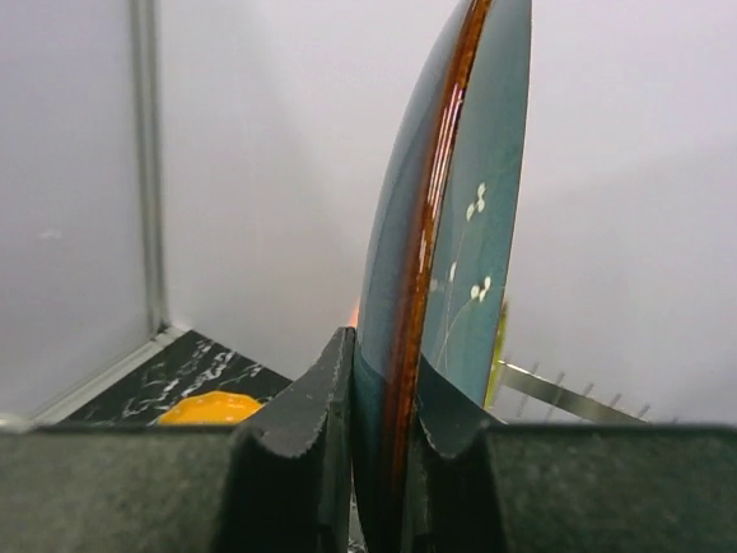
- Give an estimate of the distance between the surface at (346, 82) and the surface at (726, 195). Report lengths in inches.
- Roughly 18.7 in.
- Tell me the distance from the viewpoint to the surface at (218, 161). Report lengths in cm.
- 82.1 cm.
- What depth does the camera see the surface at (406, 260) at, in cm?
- Estimated at 9.7 cm.
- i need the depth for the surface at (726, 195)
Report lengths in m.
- It's 0.536 m away.
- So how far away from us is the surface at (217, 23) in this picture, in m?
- About 0.711 m.
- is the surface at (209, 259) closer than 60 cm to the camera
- Nope.
